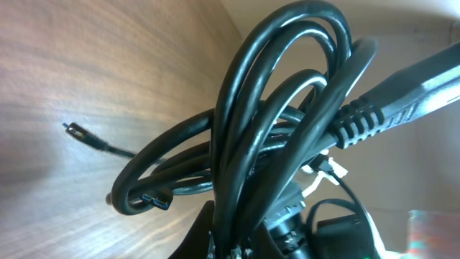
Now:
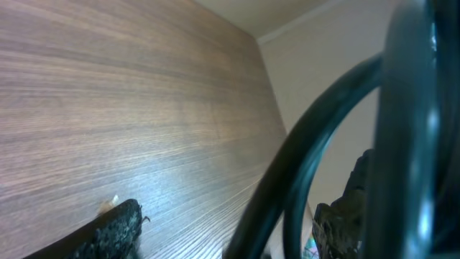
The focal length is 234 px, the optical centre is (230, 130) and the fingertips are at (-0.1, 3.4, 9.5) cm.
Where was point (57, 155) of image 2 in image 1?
[28, 74]
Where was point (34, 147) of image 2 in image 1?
[7, 55]
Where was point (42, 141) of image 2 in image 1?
[18, 53]
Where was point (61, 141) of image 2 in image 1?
[37, 60]
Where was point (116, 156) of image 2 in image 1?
[87, 98]
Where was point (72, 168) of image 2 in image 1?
[39, 94]
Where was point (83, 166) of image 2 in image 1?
[51, 96]
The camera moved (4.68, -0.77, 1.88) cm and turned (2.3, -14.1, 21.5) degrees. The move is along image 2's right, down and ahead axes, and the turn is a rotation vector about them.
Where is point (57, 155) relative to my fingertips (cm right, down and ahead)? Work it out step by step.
Same point in image 1: (28, 74)
Lens distortion: small
With the camera's turn undone = (28, 74) rotated by (-2.3, 14.1, -21.5) degrees = (108, 147)
Disparity in x = 108 - 57 = 51 px
Pixels from centre = 108 - 230 = -122 px
Depth = (focal length * move right - pixels from centre * move ahead) / disparity = (234 * 4.68 - (-122) * 1.88) / 51 = (1095.12 - (-229.36)) / 51 = 1324.48 / 51 = 26.0 cm
Right of the camera: about -19.5 cm
Down from the camera: about 2.9 cm
From the fingertips = (right, down, depth) - fingertips = (-19.5, 2.9, 26.0) - (-0.1, 3.4, 9.5) = (-19.4, -0.5, 16.5) cm
Between the fingers? no
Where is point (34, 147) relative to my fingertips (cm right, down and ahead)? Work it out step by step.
Same point in image 1: (7, 55)
Lens distortion: small
With the camera's turn undone = (7, 55) rotated by (-2.3, 14.1, -21.5) degrees = (90, 139)
Disparity in x = 90 - 34 = 56 px
Pixels from centre = 90 - 230 = -140 px
Depth = (focal length * move right - pixels from centre * move ahead) / disparity = (234 * 4.68 - (-140) * 1.88) / 56 = (1095.12 - (-263.2)) / 56 = 1358.32 / 56 = 24.3 cm
Right of the camera: about -20.6 cm
Down from the camera: about 1.8 cm
From the fingertips = (right, down, depth) - fingertips = (-20.6, 1.8, 24.3) - (-0.1, 3.4, 9.5) = (-20.5, -1.6, 14.8) cm
Between the fingers? no
